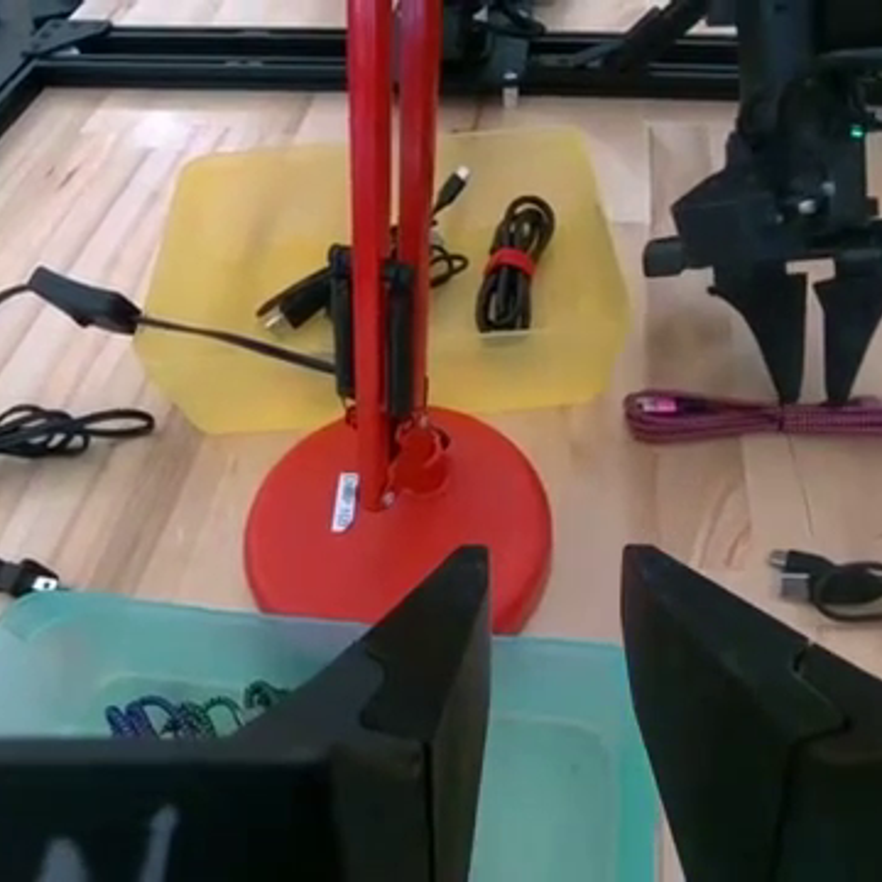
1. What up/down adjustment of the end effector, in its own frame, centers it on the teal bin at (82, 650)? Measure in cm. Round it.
14 down
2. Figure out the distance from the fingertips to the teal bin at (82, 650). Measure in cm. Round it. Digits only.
31
